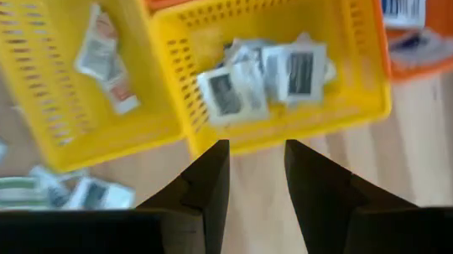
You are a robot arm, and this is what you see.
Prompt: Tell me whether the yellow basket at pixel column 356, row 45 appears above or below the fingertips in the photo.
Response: Above

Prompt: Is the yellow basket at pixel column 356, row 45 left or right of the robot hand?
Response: Right

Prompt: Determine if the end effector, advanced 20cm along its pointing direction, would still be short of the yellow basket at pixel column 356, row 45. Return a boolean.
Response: False

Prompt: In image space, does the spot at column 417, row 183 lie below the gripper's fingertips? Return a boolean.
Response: True

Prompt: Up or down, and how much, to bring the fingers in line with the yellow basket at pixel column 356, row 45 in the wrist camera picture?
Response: Up by 2.4cm

